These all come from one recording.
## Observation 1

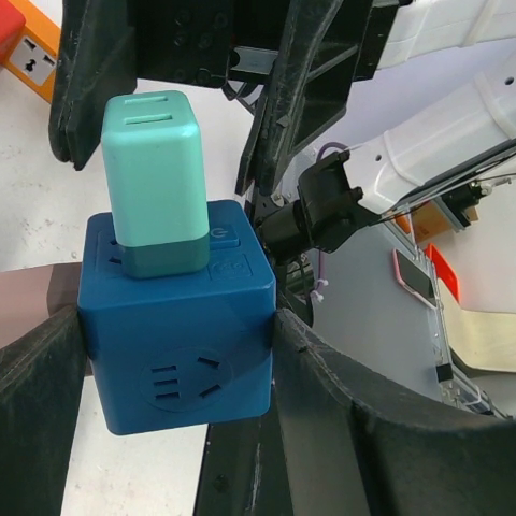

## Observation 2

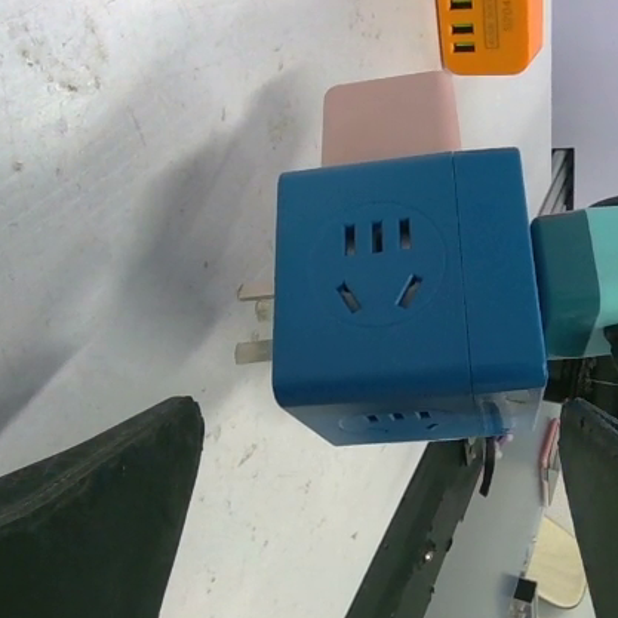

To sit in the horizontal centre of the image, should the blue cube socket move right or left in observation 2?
left

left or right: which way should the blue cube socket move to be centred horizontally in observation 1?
right

